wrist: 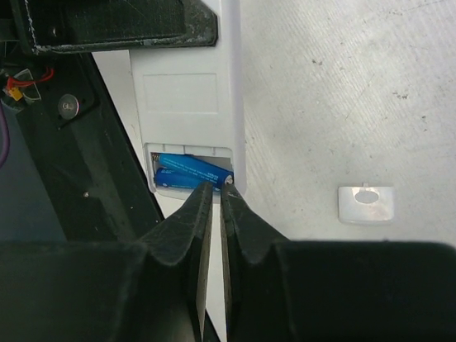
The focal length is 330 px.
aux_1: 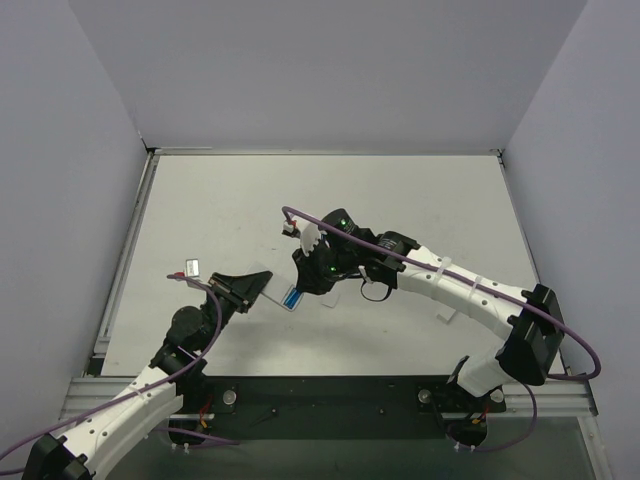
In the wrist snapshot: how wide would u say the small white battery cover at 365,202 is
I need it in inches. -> Around 1.8 in
